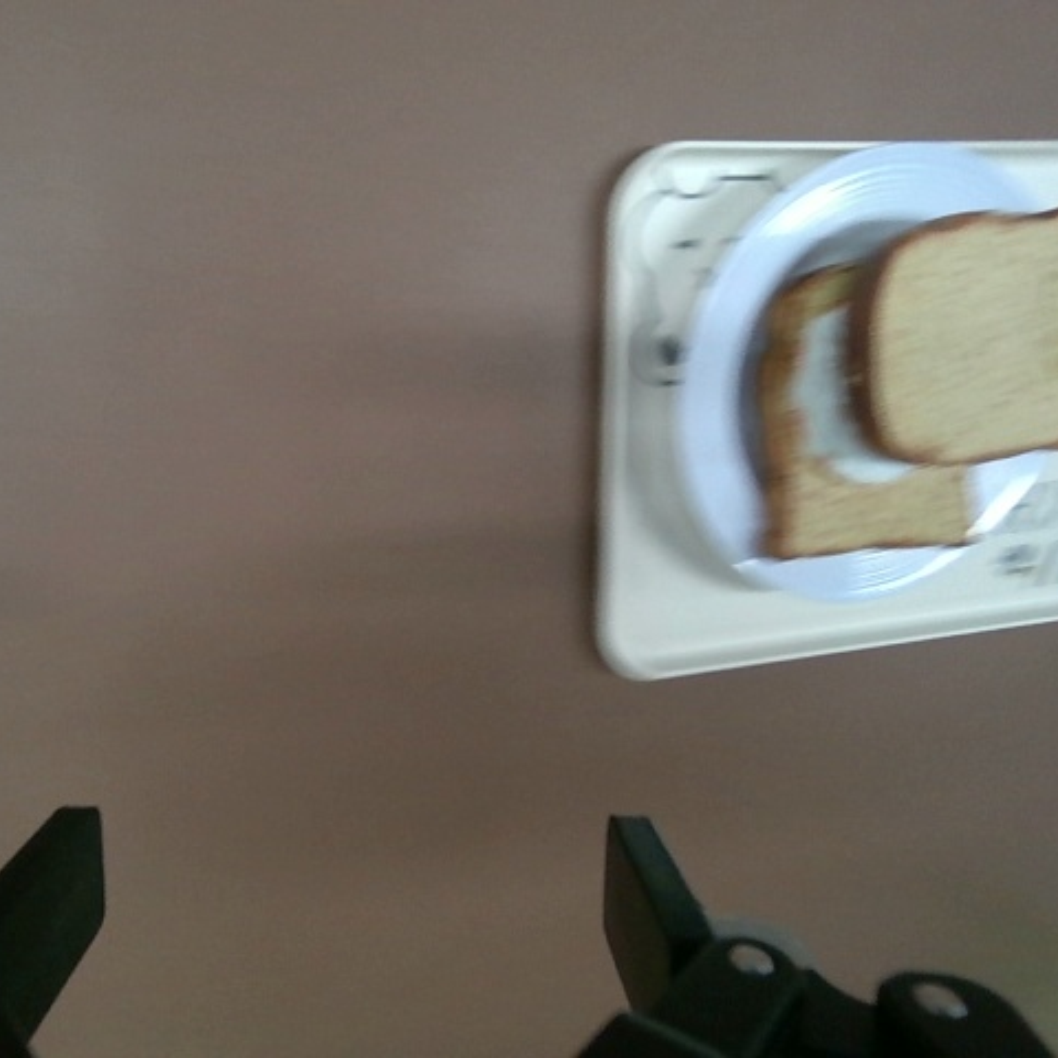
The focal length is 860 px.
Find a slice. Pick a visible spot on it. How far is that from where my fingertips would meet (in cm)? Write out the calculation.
Where the fingertips would meet: at (356, 861), depth ≈ 16.4 cm
Slice: at (973, 331), depth ≈ 38.2 cm
Forward = object depth − fingertip depth = 38.2 − 16.4 = 21.8 cm
Right of the fingertips ≈ 26.4 cm
Down from the fingertips ≈ -15.6 cm
Straight-line distance = √(forward² + right² + down²) = √(21.8² + 26.4² + (-15.6)²) = 37.6 cm
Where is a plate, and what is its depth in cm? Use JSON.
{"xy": [860, 199], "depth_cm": 41.8}
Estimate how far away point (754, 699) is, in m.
0.496
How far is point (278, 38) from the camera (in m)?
0.352
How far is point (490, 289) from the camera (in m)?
0.399
